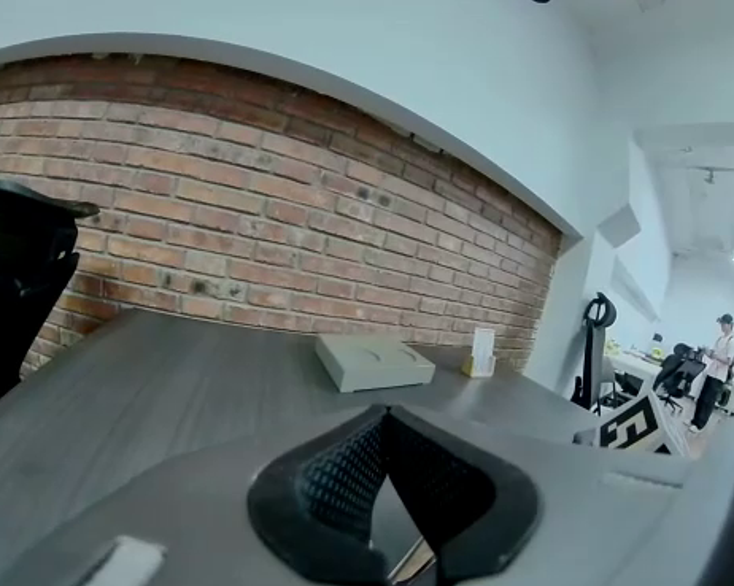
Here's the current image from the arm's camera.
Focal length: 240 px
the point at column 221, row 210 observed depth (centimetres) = 55.3
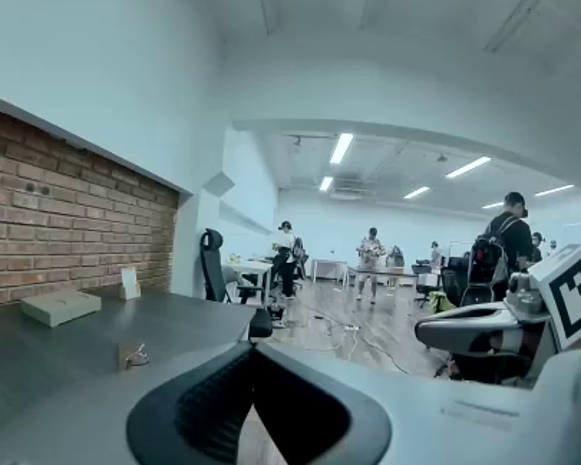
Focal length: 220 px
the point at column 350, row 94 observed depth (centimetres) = 163.2
